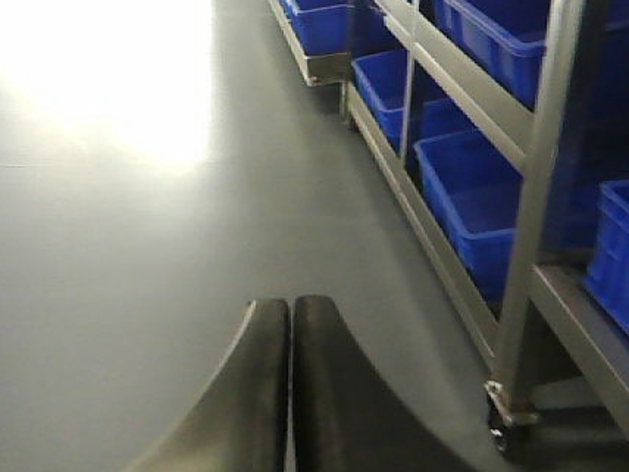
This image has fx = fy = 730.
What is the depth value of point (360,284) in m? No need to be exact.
The camera is 1.7m from point (360,284).

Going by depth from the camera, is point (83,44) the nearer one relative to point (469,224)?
no

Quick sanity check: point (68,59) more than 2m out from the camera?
yes

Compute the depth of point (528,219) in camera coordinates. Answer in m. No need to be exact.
Roughly 1.1m.

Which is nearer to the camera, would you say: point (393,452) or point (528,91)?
Looks like point (393,452).

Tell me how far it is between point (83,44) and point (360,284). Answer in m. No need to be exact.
2.2m or so.

